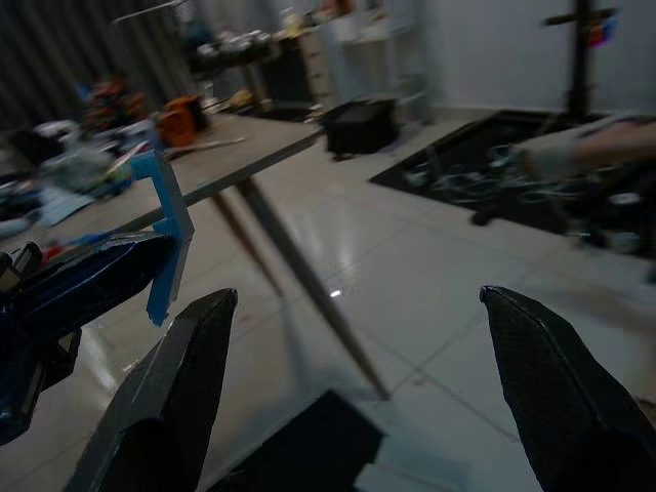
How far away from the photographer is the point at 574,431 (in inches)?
2.79

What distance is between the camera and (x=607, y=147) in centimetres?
86.5

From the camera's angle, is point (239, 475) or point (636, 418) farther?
point (239, 475)

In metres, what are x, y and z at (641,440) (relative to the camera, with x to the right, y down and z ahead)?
(0.049, 0.031, 0.065)

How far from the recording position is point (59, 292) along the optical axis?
7.27 inches

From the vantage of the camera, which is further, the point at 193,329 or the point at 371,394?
the point at 371,394

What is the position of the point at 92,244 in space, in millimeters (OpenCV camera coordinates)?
(-110, 2, 196)

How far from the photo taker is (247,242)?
1.35 meters

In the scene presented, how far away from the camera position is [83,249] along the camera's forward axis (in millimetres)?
194

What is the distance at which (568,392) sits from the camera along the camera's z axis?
0.241 feet

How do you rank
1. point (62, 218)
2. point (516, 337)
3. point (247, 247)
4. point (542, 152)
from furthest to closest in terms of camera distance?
point (247, 247)
point (542, 152)
point (62, 218)
point (516, 337)

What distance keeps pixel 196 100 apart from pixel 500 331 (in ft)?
3.34

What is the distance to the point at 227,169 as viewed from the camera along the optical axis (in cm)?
69.1

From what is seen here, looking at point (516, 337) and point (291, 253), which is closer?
point (516, 337)

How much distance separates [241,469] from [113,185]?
710mm

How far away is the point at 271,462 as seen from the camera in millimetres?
977

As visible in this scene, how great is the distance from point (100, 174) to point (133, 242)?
2.293ft

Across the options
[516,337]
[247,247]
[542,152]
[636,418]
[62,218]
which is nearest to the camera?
[636,418]

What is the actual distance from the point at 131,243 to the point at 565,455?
7.35 inches

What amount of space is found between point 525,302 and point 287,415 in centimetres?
109.9

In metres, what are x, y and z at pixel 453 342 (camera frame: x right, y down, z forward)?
(0.348, 0.284, 1.143)

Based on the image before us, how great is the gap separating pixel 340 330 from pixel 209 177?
1.523 feet

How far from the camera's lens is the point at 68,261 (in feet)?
0.62
